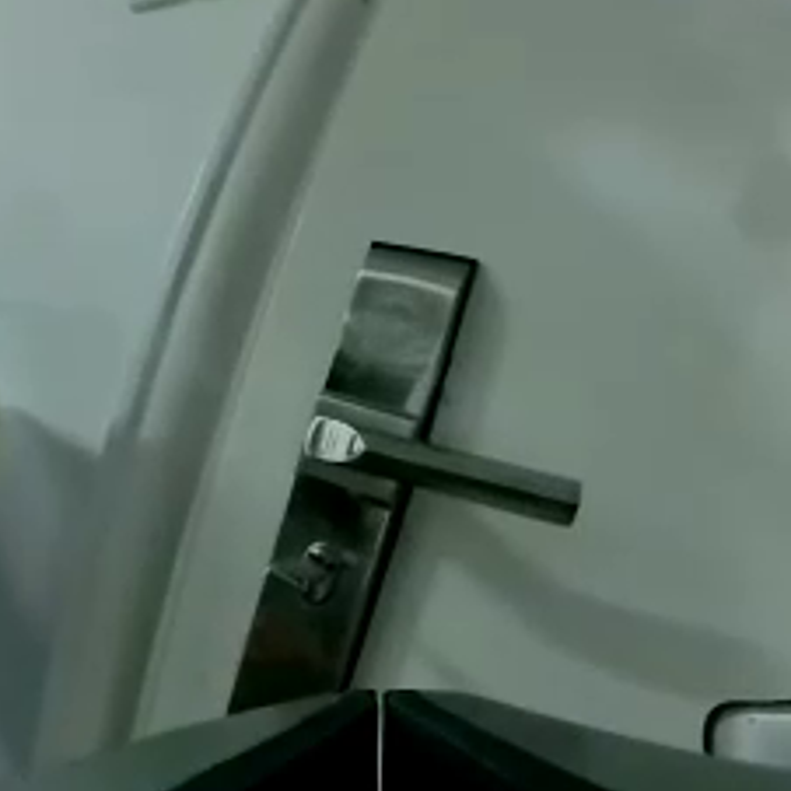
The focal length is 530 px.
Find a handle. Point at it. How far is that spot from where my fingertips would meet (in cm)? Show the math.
Where the fingertips would meet: at (400, 676), depth ≈ 11.0 cm
Handle: at (516, 491), depth ≈ 21.7 cm
Forward = object depth - fingertip depth = 21.7 - 11.0 = 10.7 cm
Right of the fingertips ≈ 5.6 cm
Down from the fingertips ≈ -2.9 cm
Total distance = sqrt(forward^2 + right^2 + down^2) = sqrt(10.7^2 + 5.6^2 + (-2.9)^2) = 12.4 cm
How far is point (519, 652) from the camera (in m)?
0.270
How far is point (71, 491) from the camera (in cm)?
41.4
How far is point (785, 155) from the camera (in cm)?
24.9
